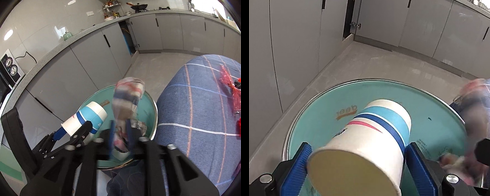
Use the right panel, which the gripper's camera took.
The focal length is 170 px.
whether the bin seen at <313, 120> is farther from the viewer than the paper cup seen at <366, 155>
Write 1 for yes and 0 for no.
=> 1
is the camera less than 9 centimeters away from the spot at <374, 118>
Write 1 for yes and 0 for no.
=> 0
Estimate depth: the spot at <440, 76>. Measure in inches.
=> 63.0 inches
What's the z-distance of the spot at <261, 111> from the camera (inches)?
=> 23.5 inches
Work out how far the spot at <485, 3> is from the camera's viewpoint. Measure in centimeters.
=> 154.5 centimeters
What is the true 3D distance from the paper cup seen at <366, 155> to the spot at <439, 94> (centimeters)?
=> 141.4 centimeters
